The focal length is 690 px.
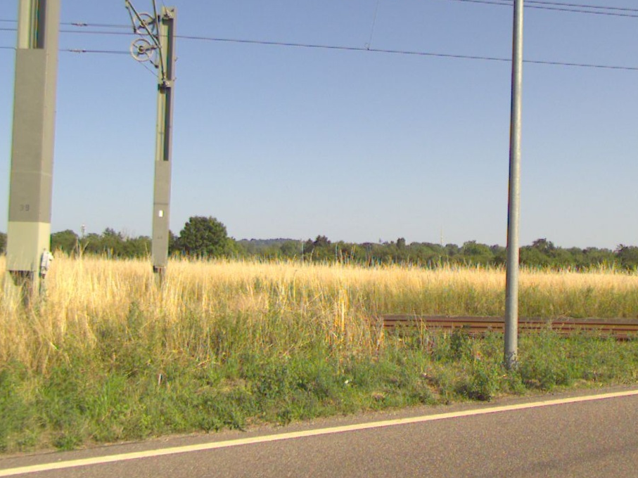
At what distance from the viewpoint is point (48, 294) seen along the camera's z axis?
7.22 metres

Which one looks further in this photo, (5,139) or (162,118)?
(162,118)

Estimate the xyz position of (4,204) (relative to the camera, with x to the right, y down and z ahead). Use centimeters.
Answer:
(-364, -39, 816)

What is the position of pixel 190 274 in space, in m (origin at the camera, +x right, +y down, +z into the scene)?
(-3.15, 0.84, 17.11)

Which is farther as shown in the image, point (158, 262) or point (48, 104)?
point (158, 262)

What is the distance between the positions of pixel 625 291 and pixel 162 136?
40.7 ft

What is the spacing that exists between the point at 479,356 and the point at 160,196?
36.9 ft

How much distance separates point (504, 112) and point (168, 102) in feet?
37.5

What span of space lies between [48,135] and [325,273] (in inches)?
370

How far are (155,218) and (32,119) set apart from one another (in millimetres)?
9093

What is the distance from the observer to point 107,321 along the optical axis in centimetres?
741

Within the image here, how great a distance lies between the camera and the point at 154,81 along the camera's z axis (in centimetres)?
1733

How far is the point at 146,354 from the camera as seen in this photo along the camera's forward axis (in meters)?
7.05

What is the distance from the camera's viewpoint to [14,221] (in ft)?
26.6

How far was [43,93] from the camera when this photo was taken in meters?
8.35

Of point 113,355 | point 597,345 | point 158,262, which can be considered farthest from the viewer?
point 158,262

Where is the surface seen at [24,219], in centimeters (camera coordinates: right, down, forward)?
(-339, -22, 811)

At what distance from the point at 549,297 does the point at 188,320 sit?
39.8 ft

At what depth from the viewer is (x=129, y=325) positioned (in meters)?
6.79

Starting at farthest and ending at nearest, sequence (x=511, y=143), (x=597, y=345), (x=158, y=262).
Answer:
(x=158, y=262)
(x=597, y=345)
(x=511, y=143)

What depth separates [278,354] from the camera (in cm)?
722

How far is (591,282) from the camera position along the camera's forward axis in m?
18.3

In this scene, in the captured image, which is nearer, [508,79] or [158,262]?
[508,79]
